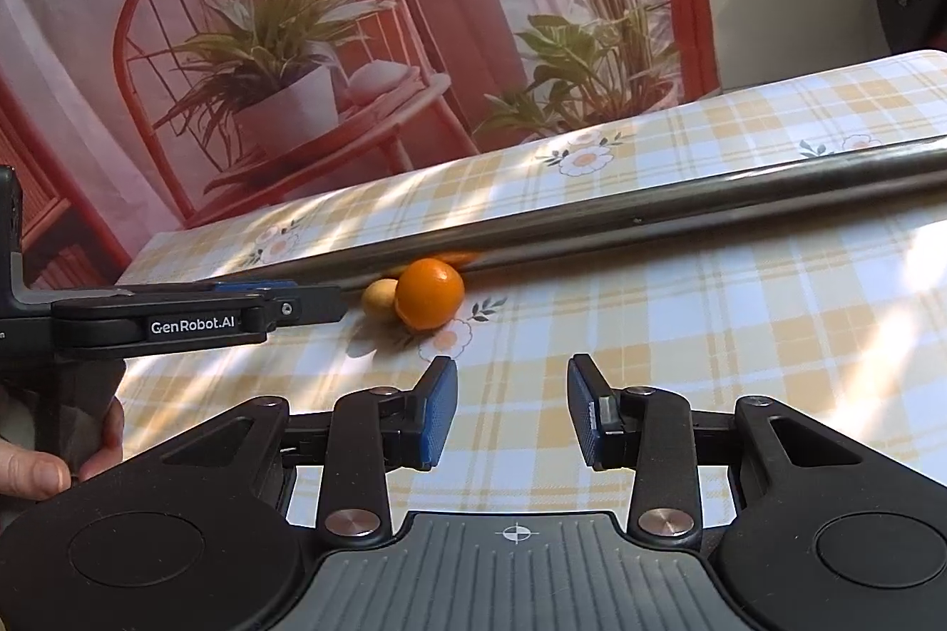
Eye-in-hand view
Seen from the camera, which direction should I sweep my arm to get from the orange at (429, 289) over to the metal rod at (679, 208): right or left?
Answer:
Right
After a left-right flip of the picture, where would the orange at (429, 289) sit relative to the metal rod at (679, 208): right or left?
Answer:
Right
